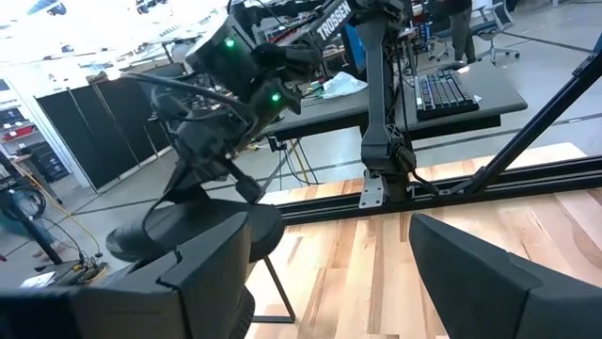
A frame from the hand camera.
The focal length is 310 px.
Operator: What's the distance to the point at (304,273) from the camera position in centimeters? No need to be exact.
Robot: Estimated at 56 cm.
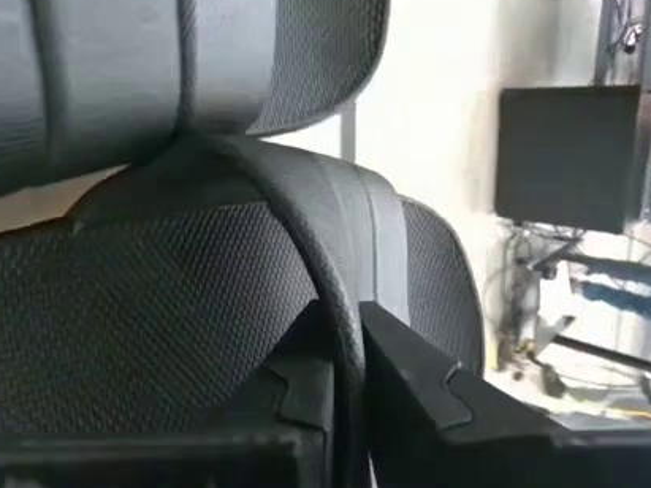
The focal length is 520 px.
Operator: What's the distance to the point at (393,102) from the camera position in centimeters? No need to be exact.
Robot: Estimated at 182 cm.
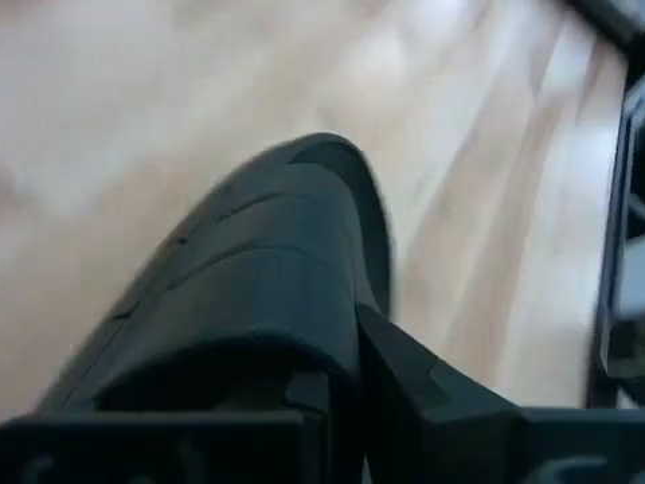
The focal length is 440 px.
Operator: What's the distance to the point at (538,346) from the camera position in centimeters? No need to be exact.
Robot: Estimated at 27 cm.
